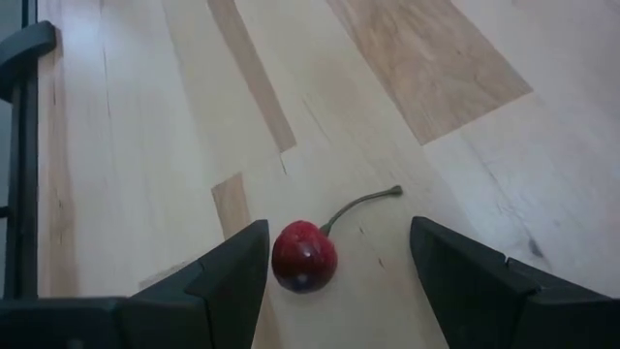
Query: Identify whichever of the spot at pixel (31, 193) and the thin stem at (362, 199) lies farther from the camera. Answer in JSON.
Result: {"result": "spot at pixel (31, 193)"}
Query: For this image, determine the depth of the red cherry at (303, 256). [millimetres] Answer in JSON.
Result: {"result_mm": 95}
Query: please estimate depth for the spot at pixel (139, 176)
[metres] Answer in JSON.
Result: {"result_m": 0.145}
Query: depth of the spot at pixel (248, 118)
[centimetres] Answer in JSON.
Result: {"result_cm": 14.0}
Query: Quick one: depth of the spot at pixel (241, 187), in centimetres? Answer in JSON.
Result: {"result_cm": 12.9}
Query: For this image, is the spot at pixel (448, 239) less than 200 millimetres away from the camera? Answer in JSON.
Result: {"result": true}
